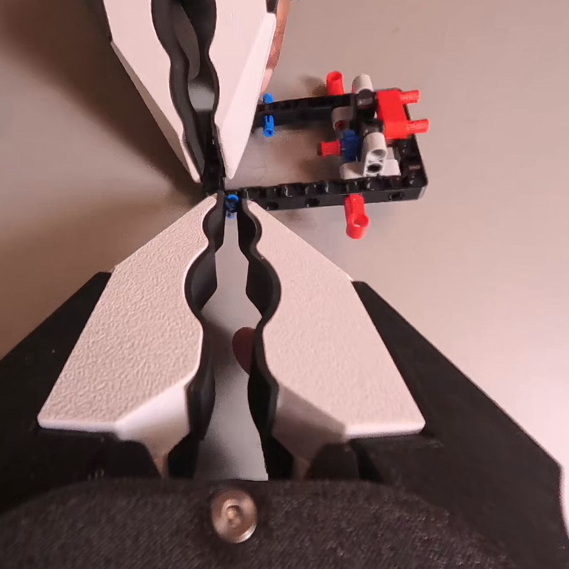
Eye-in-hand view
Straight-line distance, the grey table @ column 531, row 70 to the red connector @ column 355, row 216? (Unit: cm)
approximately 12.9 centimeters
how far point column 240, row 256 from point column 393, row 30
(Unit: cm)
approximately 14.4 centimeters
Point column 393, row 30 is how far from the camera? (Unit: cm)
approximately 20.0 centimeters
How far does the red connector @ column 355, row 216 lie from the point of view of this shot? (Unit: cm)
approximately 15.0 centimeters
